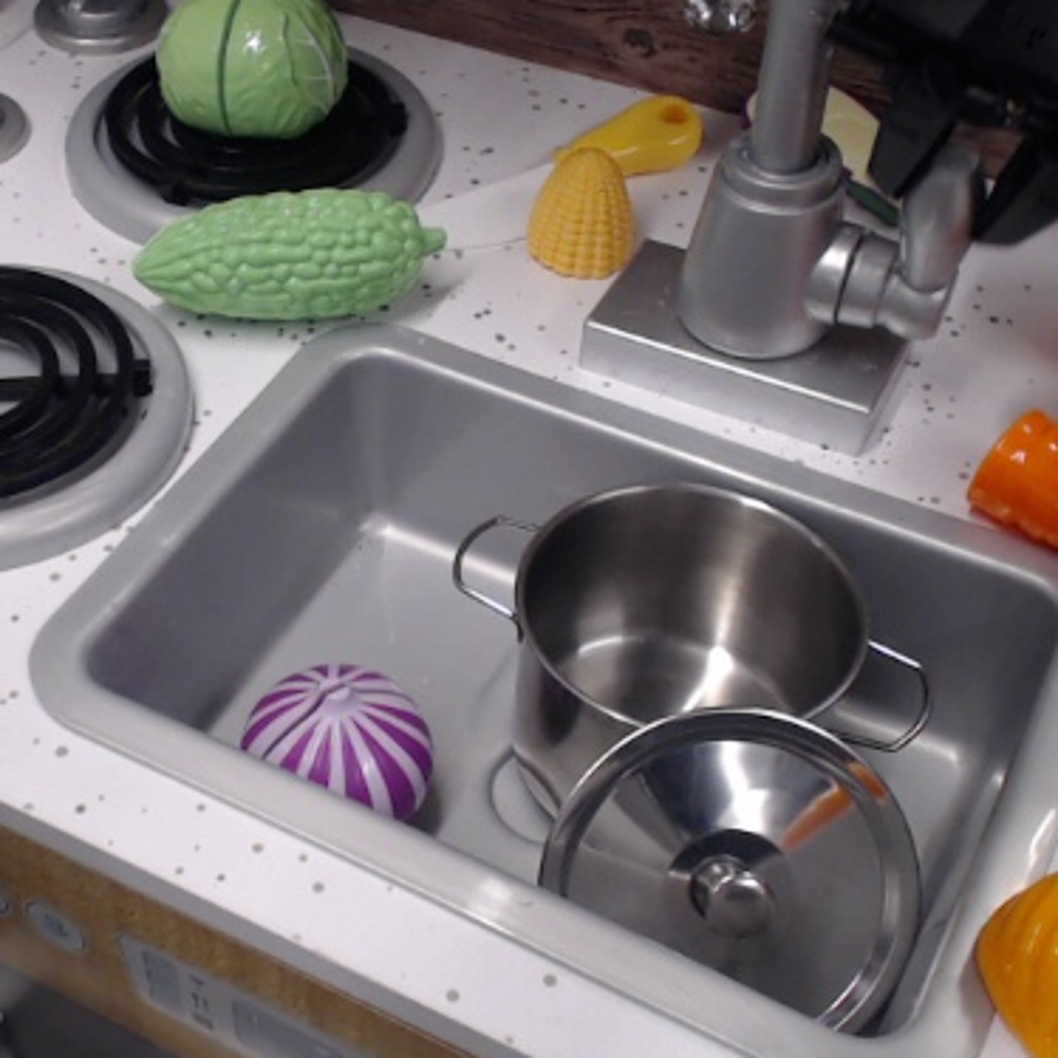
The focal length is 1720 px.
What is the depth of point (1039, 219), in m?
0.439
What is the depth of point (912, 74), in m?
0.421
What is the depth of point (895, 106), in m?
0.429
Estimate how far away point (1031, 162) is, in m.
0.448
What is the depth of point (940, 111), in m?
0.421
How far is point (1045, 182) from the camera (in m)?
0.426
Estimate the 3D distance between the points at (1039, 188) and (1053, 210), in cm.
0.9
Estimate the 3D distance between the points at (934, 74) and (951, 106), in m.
0.009
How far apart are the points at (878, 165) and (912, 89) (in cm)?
3.4
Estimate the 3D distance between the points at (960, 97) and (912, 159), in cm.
2.3
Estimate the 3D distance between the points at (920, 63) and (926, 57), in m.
0.002
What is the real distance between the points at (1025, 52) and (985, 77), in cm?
2.9
